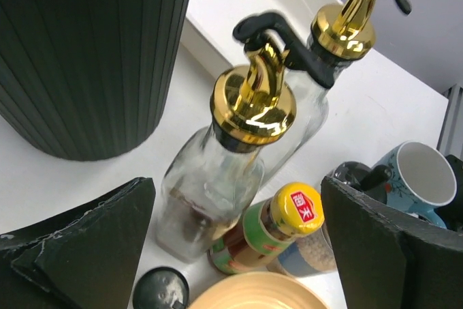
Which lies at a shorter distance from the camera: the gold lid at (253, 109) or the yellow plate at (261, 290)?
Closer: the gold lid
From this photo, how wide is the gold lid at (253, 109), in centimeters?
I'd estimate 3.0 cm.
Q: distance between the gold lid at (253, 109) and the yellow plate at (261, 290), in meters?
They're about 0.265 m apart.
